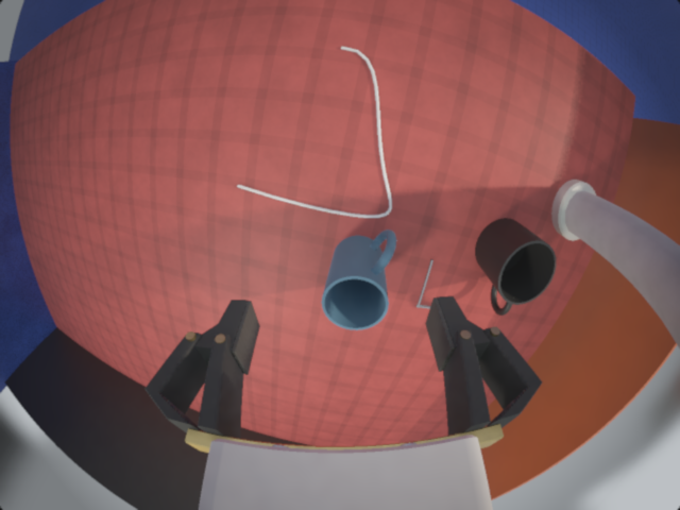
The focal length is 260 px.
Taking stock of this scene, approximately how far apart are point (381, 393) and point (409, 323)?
196 mm

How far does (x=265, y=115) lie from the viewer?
27.9 centimetres

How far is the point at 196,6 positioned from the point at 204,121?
18.5cm

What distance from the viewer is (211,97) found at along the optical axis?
0.27 metres

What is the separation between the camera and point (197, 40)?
0.23m

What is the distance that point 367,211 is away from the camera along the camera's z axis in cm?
32.2

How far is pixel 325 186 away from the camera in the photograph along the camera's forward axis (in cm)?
31.3

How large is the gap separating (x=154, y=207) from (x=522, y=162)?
54.1 cm

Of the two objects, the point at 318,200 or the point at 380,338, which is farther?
the point at 380,338

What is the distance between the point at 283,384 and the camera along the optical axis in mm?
493

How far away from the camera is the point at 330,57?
0.24 metres

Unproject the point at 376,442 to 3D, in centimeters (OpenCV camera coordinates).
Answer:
(10.1, 51.4, 58.9)

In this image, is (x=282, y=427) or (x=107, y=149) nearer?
(x=107, y=149)

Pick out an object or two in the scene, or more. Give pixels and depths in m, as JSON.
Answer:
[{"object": "mug", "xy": [358, 294], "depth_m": 0.328}, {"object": "hex key", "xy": [424, 286], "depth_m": 0.356}]

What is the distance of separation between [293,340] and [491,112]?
45.2 cm

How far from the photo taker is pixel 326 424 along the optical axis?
0.56 metres

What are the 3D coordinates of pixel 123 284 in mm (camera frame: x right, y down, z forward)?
(-464, 63, 428)
